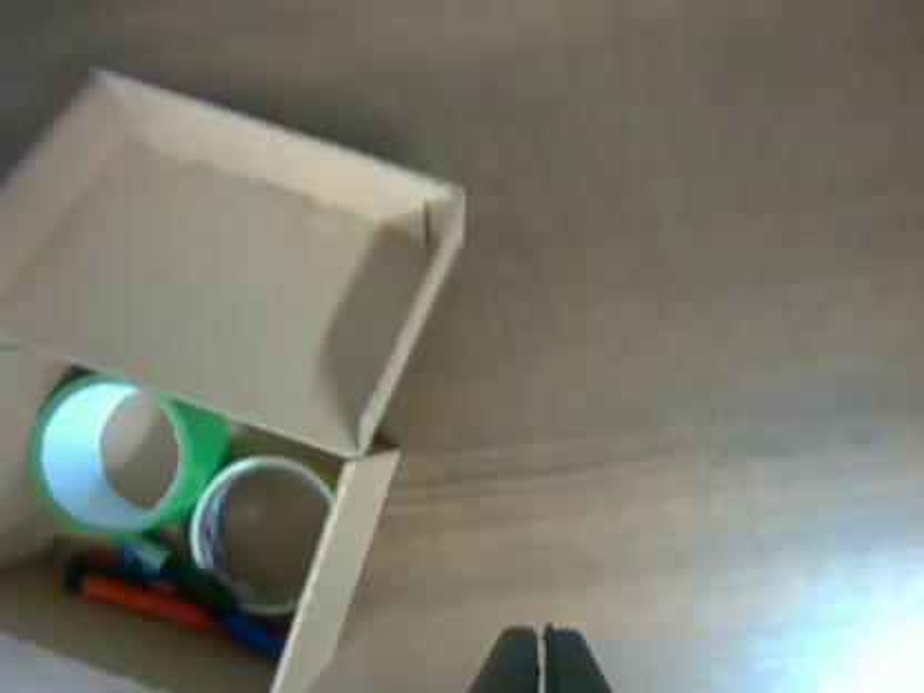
If the photo were flipped upside down, which of the lid or the green tape roll would end up nearer the top edge?
(A) the lid
(B) the green tape roll
B
Suppose two grippers wait at opposite side edges of the image. Which one, left or right, has the shorter reach to the lid?
(A) left
(B) right
A
